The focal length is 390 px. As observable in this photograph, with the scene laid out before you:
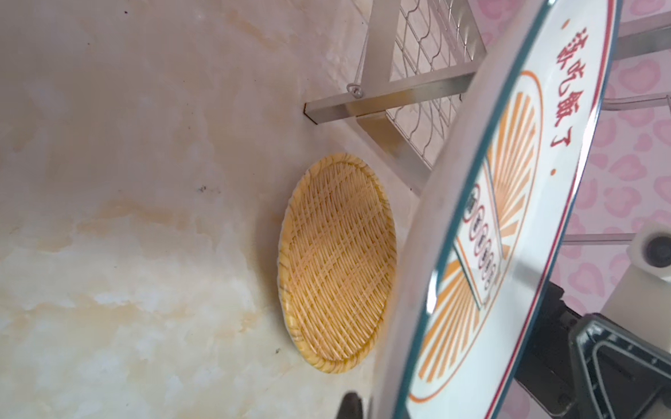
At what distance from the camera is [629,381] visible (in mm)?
183

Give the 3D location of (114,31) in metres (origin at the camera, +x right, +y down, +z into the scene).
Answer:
(-0.115, -0.089, 0.212)

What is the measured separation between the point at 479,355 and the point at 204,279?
0.554 feet

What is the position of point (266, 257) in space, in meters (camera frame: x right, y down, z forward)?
(-0.049, 0.033, 0.294)

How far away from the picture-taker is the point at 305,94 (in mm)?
336

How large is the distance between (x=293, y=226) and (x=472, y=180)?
23.1cm

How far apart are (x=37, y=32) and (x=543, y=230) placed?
24.8 centimetres

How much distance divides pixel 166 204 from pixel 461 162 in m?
0.203

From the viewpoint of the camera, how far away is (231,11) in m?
0.274

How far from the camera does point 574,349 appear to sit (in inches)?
6.96

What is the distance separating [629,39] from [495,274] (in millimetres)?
160

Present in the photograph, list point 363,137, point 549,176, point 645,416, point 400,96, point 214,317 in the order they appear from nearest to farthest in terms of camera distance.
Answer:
point 549,176
point 645,416
point 214,317
point 400,96
point 363,137

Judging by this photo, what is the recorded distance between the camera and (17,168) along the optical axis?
17.9cm

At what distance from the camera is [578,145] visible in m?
0.164

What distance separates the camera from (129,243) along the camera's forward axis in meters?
0.216

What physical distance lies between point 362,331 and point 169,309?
18.5cm

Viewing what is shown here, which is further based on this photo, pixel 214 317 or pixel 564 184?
pixel 214 317

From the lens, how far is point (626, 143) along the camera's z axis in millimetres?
733

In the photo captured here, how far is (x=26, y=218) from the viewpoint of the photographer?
0.181 m

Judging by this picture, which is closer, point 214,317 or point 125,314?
point 125,314

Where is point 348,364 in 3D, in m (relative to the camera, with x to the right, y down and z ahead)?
(0.013, 0.124, 0.334)

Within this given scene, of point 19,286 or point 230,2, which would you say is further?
point 230,2

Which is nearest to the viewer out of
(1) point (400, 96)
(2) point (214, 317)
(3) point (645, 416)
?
(3) point (645, 416)
